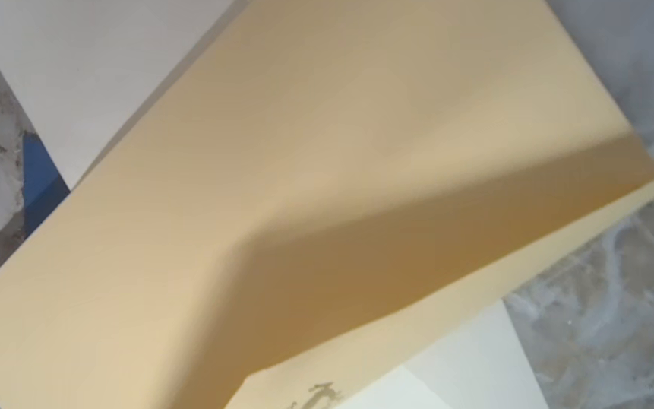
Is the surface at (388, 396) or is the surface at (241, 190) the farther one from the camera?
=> the surface at (388, 396)
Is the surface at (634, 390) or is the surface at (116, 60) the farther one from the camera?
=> the surface at (634, 390)
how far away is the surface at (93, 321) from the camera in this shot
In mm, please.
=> roughly 168 millimetres
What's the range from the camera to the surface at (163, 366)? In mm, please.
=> roughly 171 millimetres
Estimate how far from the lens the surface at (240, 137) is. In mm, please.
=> roughly 154 millimetres
